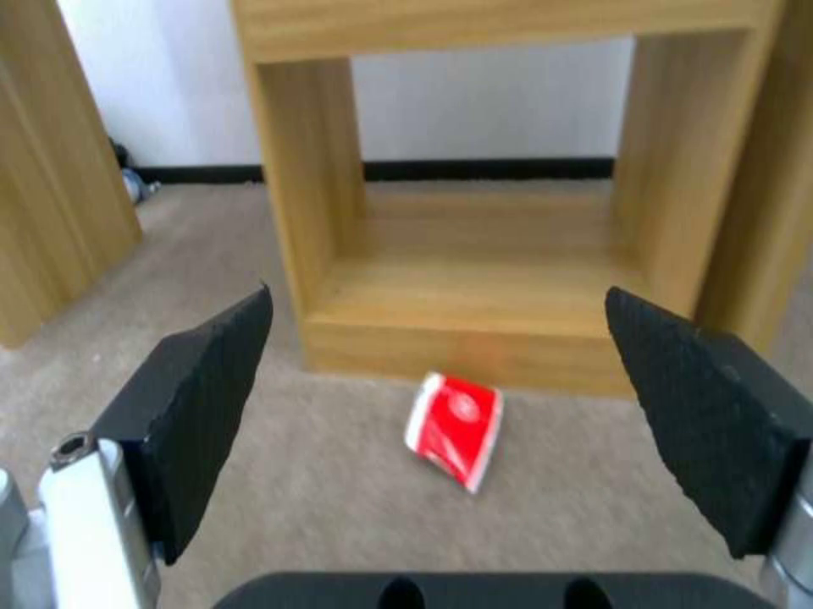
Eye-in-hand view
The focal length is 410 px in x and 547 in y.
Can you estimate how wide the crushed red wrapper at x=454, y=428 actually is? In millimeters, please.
127 mm

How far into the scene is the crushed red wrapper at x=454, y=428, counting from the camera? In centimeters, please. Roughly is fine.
58 cm

